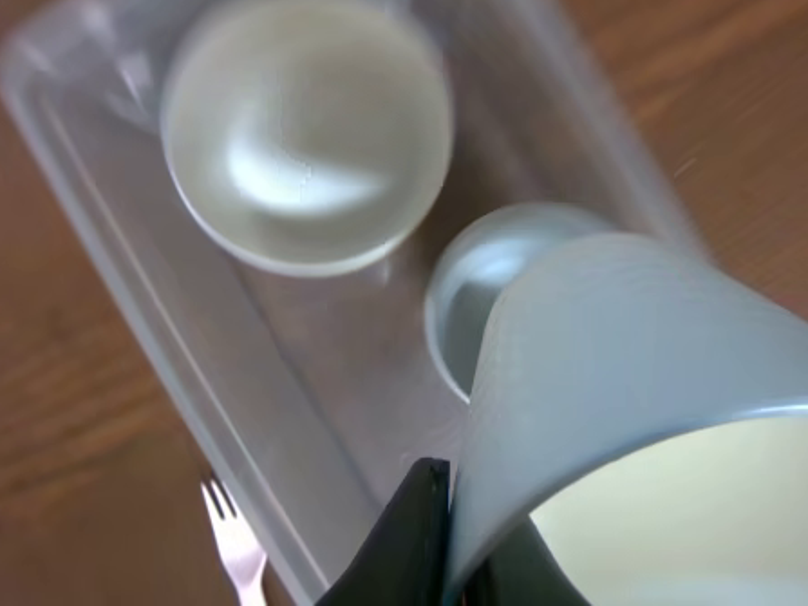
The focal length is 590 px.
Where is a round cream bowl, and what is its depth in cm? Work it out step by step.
Pixel: (306, 127)
Edge pixels: (161, 126), (452, 126)
Span in pixels = 452 - 161 = 291 px
Real span ~ 11.9 cm
Depth = focal length * real span / span in pixels = 590 * 11.9 / 291 = 24.1 cm
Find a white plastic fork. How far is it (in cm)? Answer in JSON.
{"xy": [235, 543], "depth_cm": 30.0}
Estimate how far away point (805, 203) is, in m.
0.310
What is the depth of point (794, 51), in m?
0.311
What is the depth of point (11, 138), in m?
0.299
